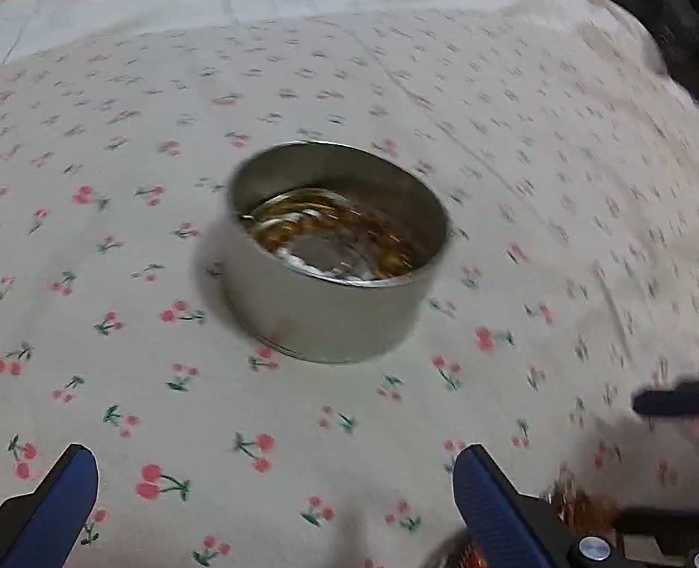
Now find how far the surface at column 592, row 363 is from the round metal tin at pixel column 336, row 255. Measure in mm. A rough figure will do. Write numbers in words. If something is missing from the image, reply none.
One hundred forty-five millimetres.
